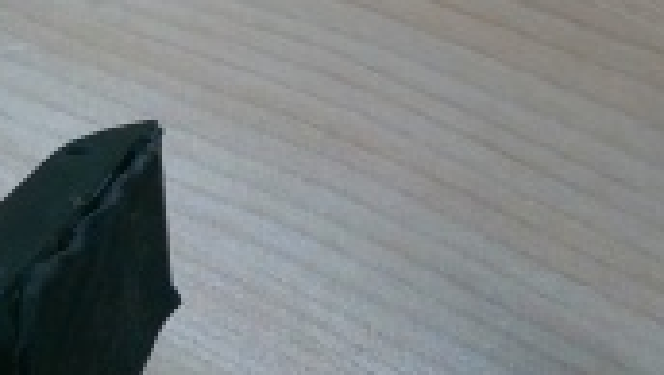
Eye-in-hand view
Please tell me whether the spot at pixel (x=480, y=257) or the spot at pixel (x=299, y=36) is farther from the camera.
the spot at pixel (x=299, y=36)

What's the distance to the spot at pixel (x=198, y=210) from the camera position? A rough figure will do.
16 centimetres

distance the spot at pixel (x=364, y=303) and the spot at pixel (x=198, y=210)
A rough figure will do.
3 centimetres

